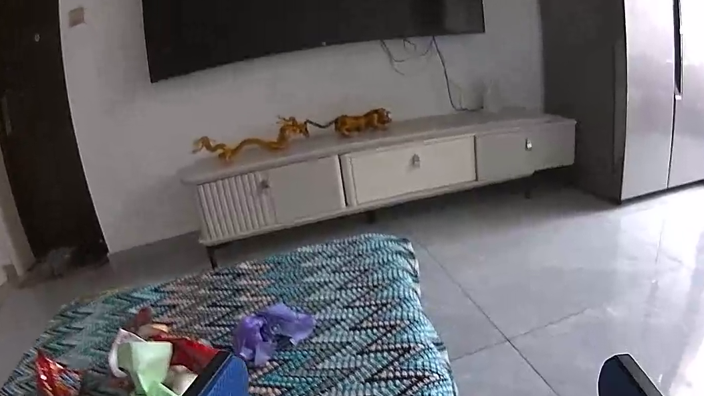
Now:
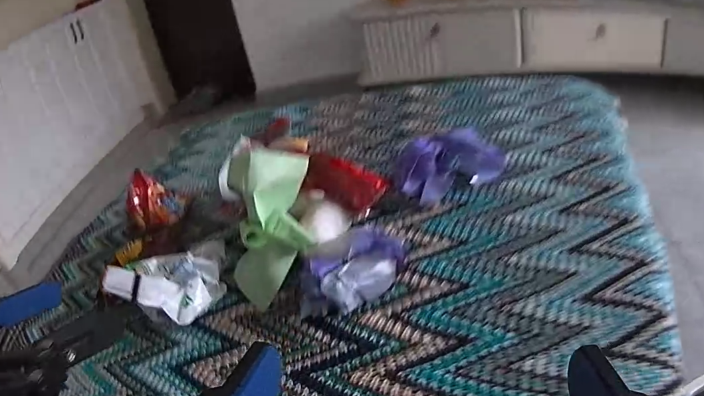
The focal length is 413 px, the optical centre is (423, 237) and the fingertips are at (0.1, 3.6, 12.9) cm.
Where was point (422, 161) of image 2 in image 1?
[251, 334]
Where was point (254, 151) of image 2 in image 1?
[133, 340]
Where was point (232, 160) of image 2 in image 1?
[117, 347]
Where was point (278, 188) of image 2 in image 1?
[153, 366]
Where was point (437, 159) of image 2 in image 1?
[262, 330]
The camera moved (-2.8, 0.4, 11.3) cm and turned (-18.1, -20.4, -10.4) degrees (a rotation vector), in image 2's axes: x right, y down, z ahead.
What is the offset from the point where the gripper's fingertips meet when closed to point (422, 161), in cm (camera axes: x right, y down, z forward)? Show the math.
Match in image 1: (251, 334)
Lens distortion: too large to triangulate
Estimated depth ≈ 29.6 cm
Right of the camera = (x − centre x) × depth / focal length = (422 − 423) × 29.6 / 413 = -0.1 cm
Down from the camera = (y − centre y) × depth / focal length = (161 − 237) × 29.6 / 413 = -5.4 cm
From the fingertips = (right, down, depth) − fingertips = (-0.1, -5.4, 29.6) − (0.1, 3.6, 12.9) = (-0.2, -9.0, 16.7) cm
If I closed now, would that point be between the fingertips? no
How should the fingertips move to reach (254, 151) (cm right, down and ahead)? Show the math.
Match in image 1: (133, 340)
Lens distortion: too large to triangulate
Estimated depth ≈ 24.6 cm
Right of the camera ≈ -10.9 cm
Down from the camera ≈ -5.6 cm
From the fingertips = (right, down, depth) − fingertips = (-10.9, -5.6, 24.6) − (0.1, 3.6, 12.9) = (-11.0, -9.2, 11.7) cm
If I closed now, would that point be between the fingertips? no
